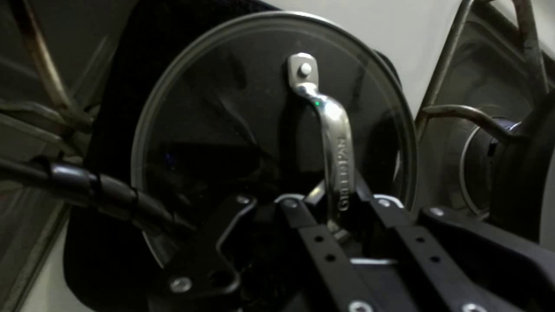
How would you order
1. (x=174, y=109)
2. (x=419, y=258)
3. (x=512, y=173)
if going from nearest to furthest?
(x=419, y=258)
(x=174, y=109)
(x=512, y=173)

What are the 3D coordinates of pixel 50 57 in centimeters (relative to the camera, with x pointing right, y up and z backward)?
(-8.7, 3.8, -12.1)

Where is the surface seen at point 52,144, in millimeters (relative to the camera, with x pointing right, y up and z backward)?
(-109, 6, -153)

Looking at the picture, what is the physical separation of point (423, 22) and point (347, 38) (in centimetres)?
8.0

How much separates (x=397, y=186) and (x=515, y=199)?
6.3 cm

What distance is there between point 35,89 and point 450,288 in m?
0.190

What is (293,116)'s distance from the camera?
0.178 metres

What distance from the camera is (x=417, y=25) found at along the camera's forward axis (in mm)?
226

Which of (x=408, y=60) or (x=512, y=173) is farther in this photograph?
(x=408, y=60)

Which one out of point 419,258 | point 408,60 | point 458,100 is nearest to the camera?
point 419,258

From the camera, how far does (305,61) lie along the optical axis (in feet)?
0.583

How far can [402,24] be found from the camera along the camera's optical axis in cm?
22.2

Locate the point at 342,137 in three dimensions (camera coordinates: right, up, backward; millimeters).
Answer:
(29, 9, -145)

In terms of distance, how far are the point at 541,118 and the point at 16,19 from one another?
260 millimetres

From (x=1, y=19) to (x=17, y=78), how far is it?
2.7cm

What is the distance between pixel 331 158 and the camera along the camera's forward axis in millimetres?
144

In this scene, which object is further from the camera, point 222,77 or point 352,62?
point 352,62

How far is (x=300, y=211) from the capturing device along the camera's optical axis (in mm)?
119

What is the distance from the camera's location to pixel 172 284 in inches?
3.27

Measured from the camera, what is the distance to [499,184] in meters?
0.200

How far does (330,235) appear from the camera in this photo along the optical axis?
0.100 m

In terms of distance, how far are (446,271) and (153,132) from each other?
0.438 ft
